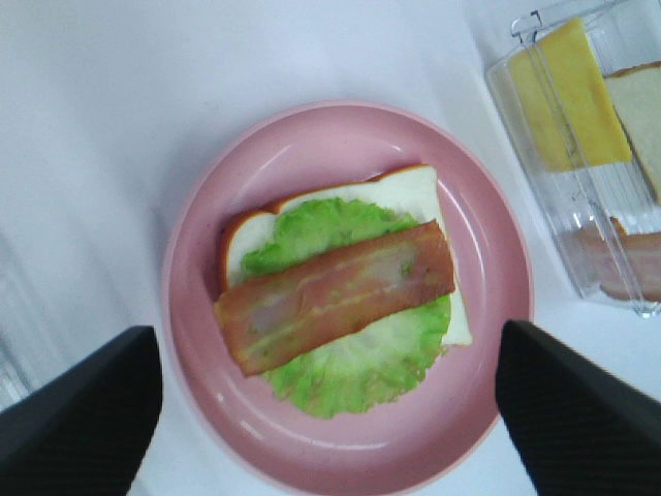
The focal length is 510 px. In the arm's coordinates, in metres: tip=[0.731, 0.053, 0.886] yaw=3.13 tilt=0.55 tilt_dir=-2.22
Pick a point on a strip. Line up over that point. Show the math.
Strip: at (283, 314)
Where the gripper would land: (230, 309)
Error right in the image ≈ 0.024 m
Error up in the image ≈ -0.002 m
Image right, in the arm's axes = (cos(yaw), sin(yaw)) = (cos(3.13), sin(3.13)) = (-1.000, 0.012)
Image up, in the arm's axes = (-sin(yaw), cos(yaw)) = (-0.012, -1.000)
Move = error right · image right + error up · image up = 0.024 · (-1.000, 0.012) + (-0.002) · (-0.012, -1.000) = (-0.024, 0.002) m
New position = tip + move = (0.731, 0.053) + (-0.024, 0.002) = (0.707, 0.055) m
Distance to move = √((-0.024)² + 0.002²) = 0.024 m
Lined up already (within 0.02 m)? 0.024 ≥ 0.02, so no
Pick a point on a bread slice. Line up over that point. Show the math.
Bread slice: at (634, 87)
Where the gripper would land: (230, 309)
Error right in the image ≈ 0.281 m
Error up in the image ≈ 0.148 m
Image right, in the arm's axes = (cos(yaw), sin(yaw)) = (cos(3.13), sin(3.13)) = (-1.000, 0.012)
Image up, in the arm's axes = (-sin(yaw), cos(yaw)) = (-0.012, -1.000)
Move = error right · image right + error up · image up = 0.281 · (-1.000, 0.012) + 0.148 · (-0.012, -1.000) = (-0.283, -0.145) m
New position = tip + move = (0.731, 0.053) + (-0.283, -0.145) = (0.448, -0.092) m
Distance to move = √((-0.283)² + (-0.145)²) = 0.318 m
Lined up already (within 0.02 m)? 0.318 ≥ 0.02, so no
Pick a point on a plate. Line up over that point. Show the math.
Plate: at (390, 448)
Where the gripper would land: (230, 309)
Error right in the image ≈ 0.095 m
Error up in the image ≈ -0.080 m
Image right, in the arm's axes = (cos(yaw), sin(yaw)) = (cos(3.13), sin(3.13)) = (-1.000, 0.012)
Image up, in the arm's axes = (-sin(yaw), cos(yaw)) = (-0.012, -1.000)
Move = error right · image right + error up · image up = 0.095 · (-1.000, 0.012) + (-0.080) · (-0.012, -1.000) = (-0.094, 0.081) m
New position = tip + move = (0.731, 0.053) + (-0.094, 0.081) = (0.637, 0.134) m
Distance to move = √((-0.094)² + 0.081²) = 0.124 m
Lined up already (within 0.02 m)? 0.124 ≥ 0.02, so no
